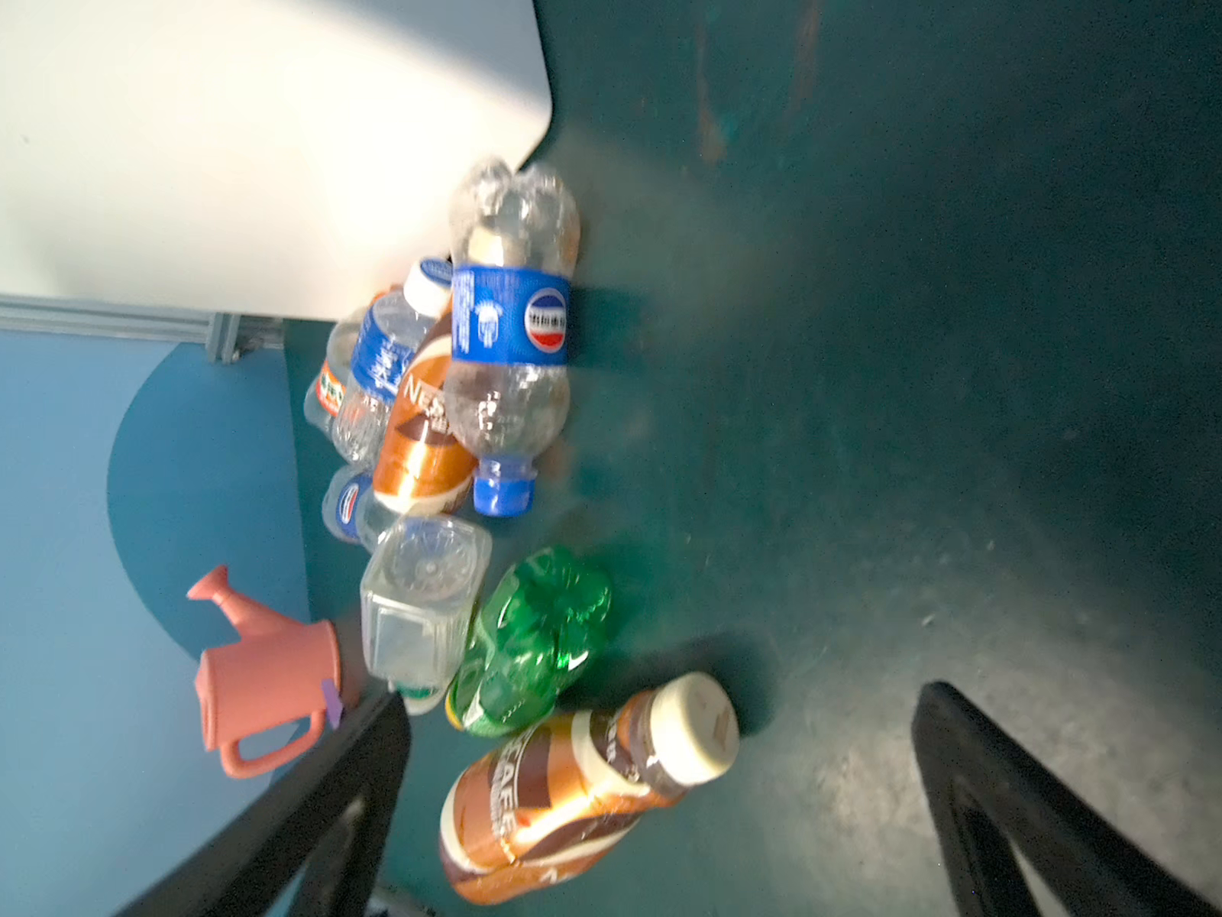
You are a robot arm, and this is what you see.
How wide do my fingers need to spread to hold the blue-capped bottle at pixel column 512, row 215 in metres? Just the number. 0.051
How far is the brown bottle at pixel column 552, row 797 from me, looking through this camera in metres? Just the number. 0.208
